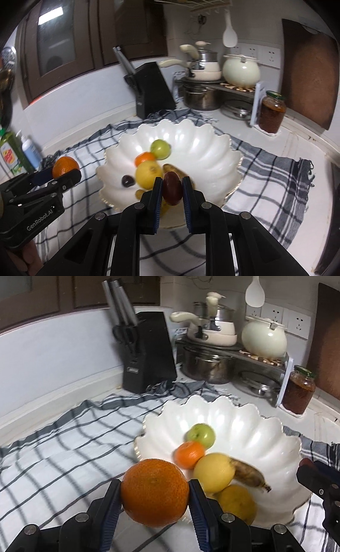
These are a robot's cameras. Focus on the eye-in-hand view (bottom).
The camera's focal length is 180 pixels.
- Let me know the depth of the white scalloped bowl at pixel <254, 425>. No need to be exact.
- 14 inches
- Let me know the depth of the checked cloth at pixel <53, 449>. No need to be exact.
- 12 inches
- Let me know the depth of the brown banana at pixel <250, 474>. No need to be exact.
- 10 inches
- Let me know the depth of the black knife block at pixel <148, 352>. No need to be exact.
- 18 inches
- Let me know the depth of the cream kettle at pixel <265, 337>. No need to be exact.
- 18 inches
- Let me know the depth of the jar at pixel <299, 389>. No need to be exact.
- 18 inches
